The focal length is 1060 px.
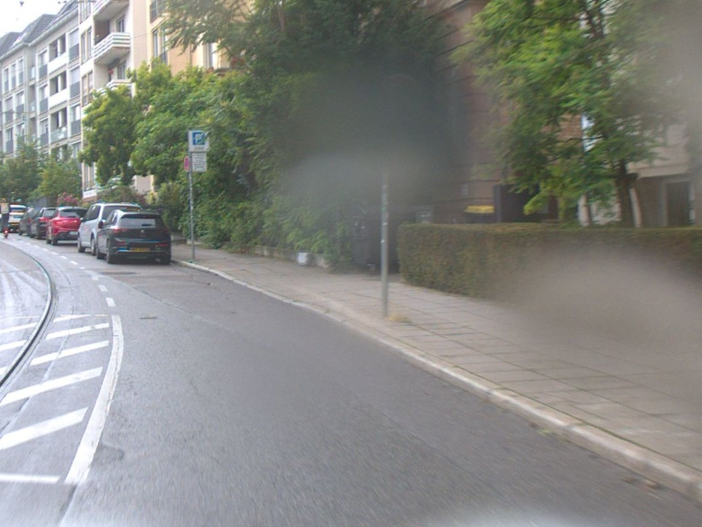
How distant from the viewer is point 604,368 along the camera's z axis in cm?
1001

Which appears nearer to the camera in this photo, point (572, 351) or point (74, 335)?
point (572, 351)

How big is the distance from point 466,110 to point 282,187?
492 centimetres

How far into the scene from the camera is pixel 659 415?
25.5ft

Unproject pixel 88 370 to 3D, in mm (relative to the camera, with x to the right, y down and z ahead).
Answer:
(-2715, 1054, 10818)

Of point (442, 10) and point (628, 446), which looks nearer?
point (628, 446)

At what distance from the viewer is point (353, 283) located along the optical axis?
76.1 ft

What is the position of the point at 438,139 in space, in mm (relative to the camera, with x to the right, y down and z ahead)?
(1946, -2649, 23776)

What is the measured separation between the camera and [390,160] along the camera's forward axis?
79.0 feet

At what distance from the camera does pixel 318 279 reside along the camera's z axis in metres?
23.9

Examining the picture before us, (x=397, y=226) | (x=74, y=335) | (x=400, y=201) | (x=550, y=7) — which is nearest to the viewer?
(x=74, y=335)

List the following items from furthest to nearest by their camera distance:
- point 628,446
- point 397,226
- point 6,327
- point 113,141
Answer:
point 113,141, point 397,226, point 6,327, point 628,446

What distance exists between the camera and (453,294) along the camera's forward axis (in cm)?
1666

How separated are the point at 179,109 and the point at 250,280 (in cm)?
1895

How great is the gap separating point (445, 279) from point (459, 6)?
997 centimetres

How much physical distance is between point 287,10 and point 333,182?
7.51 m

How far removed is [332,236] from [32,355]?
12819 mm

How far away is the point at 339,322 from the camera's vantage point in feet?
46.9

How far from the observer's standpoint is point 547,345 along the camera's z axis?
38.1 ft

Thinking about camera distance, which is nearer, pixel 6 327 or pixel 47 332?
pixel 47 332

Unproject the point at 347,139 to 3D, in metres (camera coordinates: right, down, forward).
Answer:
(-0.07, -2.68, 23.79)

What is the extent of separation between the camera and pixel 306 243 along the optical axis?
83.1 ft

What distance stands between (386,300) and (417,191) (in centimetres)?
1068
